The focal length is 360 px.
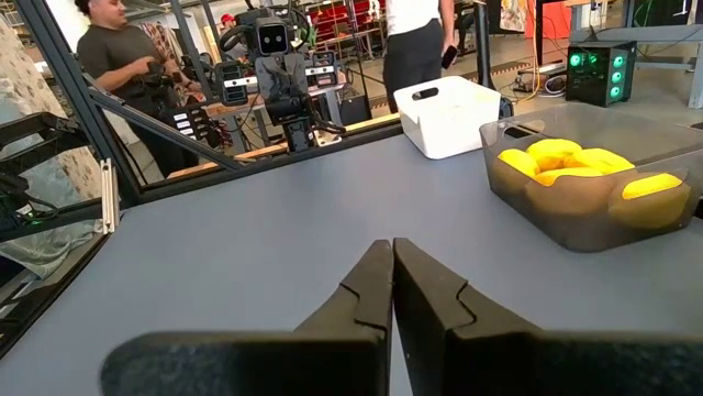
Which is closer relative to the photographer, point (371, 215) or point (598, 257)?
point (598, 257)

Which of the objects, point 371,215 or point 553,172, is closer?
point 553,172

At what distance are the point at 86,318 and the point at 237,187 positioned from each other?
34.2cm

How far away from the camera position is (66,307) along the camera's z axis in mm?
445

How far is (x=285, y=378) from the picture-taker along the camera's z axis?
0.117 ft

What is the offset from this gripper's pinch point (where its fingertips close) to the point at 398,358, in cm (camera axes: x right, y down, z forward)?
(2.5, 10.4, 16.3)

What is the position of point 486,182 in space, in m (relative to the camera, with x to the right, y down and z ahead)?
(0.188, -0.023, 0.499)

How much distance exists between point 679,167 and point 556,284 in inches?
5.71

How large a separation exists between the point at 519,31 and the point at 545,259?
16.013 feet

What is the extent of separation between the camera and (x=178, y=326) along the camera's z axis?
0.36 metres

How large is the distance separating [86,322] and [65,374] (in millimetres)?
83

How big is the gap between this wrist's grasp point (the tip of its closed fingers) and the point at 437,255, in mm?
278

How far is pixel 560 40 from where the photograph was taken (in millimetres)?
4024

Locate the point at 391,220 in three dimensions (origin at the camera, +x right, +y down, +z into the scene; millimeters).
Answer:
(50, 28, 455)

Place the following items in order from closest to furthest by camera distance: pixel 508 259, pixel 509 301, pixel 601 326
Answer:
1. pixel 601 326
2. pixel 509 301
3. pixel 508 259

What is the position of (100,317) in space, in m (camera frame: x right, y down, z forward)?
(-0.293, 0.138, 0.409)

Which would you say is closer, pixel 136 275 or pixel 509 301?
pixel 509 301

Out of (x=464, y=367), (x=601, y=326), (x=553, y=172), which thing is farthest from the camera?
(x=553, y=172)

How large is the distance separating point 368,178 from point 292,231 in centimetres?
17.3

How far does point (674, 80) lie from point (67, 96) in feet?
16.11

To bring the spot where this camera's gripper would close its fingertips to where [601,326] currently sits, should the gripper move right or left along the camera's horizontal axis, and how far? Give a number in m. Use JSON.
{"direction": "right", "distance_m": 0.175}

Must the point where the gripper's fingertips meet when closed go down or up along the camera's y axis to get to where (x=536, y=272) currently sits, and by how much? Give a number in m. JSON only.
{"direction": "down", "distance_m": 0.049}

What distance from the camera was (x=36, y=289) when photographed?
509mm

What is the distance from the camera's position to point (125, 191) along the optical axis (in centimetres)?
73.2

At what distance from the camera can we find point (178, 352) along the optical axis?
3.5 centimetres

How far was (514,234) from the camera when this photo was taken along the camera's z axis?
378 mm

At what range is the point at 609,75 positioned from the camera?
3.33m
